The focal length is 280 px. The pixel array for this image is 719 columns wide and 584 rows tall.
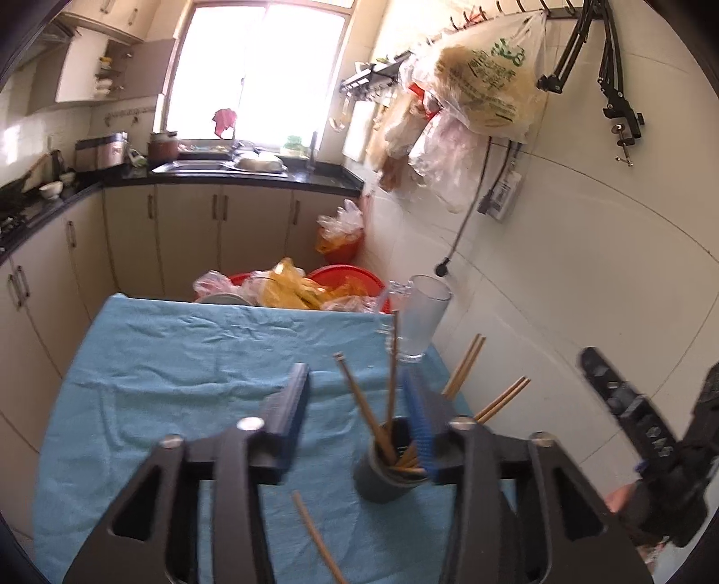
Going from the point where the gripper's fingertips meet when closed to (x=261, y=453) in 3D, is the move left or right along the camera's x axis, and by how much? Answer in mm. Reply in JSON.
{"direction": "left", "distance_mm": 29}

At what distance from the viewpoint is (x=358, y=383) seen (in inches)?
17.30

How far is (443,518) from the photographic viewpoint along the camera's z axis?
26.8 centimetres

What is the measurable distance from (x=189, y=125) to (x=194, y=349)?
1.808 metres

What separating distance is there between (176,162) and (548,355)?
6.331 feet

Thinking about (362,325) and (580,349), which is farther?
(362,325)

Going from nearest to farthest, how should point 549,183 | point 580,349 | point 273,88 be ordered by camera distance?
1. point 580,349
2. point 549,183
3. point 273,88

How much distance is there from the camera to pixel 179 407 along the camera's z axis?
0.308 m

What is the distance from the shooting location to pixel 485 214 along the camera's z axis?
568 mm

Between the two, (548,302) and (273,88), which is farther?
(273,88)

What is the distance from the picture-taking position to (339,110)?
1.465 m

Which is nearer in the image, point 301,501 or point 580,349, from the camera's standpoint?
point 301,501

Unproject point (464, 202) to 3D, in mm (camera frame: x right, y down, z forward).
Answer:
(255, -231, 597)

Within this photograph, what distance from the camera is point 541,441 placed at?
0.060 metres

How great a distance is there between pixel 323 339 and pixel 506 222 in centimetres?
45.3

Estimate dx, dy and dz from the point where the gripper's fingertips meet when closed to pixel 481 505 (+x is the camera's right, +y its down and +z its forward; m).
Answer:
(0.028, 0.012, -0.086)

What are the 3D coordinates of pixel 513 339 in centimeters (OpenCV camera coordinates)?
(31.9, 8.2, 49.7)

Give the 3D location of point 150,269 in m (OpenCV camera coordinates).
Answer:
(-1.178, -0.173, 1.247)

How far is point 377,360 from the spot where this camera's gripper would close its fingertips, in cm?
38.0

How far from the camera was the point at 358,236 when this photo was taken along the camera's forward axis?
125.9cm

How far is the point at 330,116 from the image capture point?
4.860 ft

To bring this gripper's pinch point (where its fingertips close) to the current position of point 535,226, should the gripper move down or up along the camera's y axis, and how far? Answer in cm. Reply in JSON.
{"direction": "up", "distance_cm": 17.8}

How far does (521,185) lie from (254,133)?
5.619ft

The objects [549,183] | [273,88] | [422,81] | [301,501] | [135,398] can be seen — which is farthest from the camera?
[273,88]

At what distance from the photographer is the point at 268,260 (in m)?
1.442

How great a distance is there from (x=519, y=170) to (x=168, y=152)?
1.770m

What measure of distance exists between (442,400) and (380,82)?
4.748 ft
